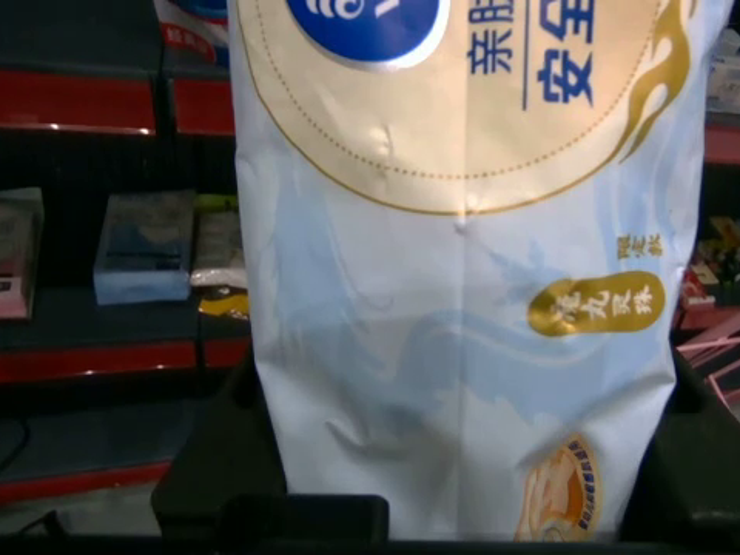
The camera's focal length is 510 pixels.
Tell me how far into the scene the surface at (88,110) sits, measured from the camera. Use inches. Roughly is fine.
15 in
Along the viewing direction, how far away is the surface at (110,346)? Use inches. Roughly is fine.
28 in
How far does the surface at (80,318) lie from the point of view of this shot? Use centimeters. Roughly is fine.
71 cm
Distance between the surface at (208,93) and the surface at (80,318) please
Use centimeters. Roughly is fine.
46 cm
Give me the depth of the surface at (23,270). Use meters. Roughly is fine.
0.69 m
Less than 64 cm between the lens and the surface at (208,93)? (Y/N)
Y
